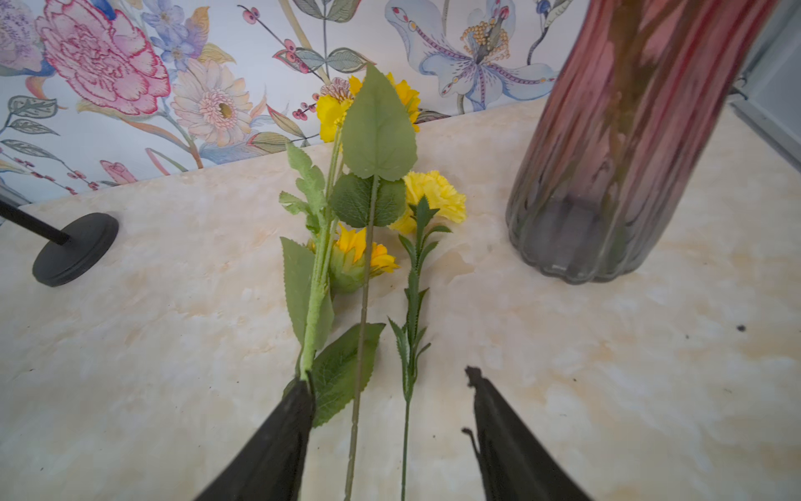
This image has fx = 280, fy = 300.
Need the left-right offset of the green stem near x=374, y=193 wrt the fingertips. left: 0.018 meters
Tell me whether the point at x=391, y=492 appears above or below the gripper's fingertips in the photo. below
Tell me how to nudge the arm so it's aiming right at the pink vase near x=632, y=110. right: 0.119 meters, up: 0.080 meters
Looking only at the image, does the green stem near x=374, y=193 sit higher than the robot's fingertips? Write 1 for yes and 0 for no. 1
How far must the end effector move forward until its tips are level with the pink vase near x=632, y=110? about 0.089 meters
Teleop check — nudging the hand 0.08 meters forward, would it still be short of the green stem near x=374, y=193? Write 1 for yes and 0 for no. 1
